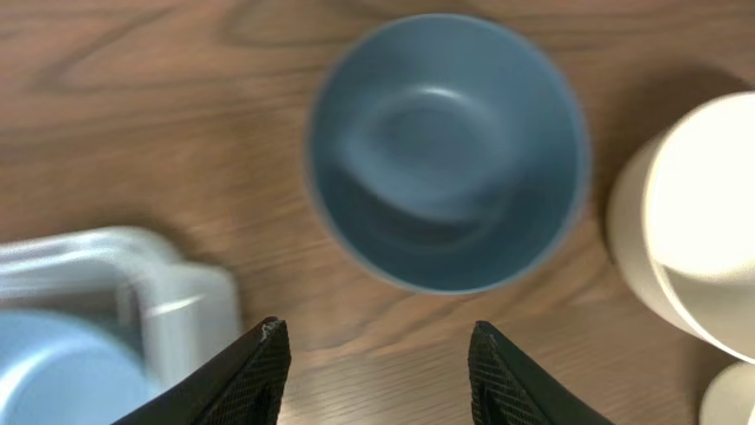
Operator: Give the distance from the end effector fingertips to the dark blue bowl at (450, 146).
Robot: It measures 21.8 cm.
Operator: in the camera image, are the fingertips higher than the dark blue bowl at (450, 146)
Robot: No.
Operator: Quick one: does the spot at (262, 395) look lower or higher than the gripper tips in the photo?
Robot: The spot at (262, 395) is lower in the photo.
